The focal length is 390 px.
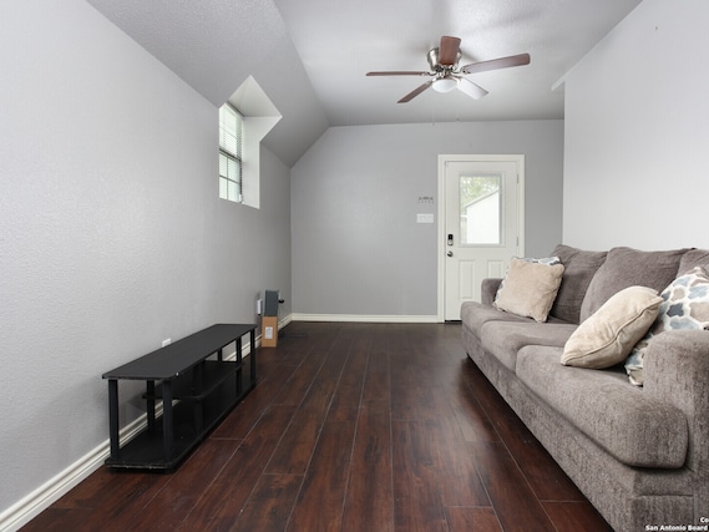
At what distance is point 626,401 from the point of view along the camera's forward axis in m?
1.21

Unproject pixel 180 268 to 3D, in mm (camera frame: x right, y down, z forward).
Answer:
(-1083, 16, 2418)

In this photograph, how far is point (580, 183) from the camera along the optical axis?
345cm

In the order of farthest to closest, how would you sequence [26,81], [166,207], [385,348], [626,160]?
[385,348], [626,160], [166,207], [26,81]

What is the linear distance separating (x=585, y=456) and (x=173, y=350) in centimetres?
192

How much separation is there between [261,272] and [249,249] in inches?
15.7

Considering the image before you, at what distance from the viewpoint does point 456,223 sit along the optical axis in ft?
16.5

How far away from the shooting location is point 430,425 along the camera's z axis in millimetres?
2100

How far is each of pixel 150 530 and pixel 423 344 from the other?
2.97 meters

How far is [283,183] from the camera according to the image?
4830 millimetres

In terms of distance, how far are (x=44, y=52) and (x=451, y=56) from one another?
2.46 meters

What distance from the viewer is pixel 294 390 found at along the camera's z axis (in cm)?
262

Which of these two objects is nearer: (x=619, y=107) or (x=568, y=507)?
(x=568, y=507)

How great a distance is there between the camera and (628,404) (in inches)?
46.8

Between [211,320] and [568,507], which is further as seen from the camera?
[211,320]

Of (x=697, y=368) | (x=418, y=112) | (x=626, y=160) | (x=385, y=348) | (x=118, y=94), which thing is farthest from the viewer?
(x=418, y=112)

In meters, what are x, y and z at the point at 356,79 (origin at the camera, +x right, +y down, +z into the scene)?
(0.02, -1.77, 3.69)

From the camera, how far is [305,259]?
5163 mm

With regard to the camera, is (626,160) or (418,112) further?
(418,112)

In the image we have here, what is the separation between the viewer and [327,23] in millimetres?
2781

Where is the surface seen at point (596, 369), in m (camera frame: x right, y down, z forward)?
(1.00, 0.43, 1.61)

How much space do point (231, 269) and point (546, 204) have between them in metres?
3.96

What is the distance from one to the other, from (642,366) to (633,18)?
253 centimetres
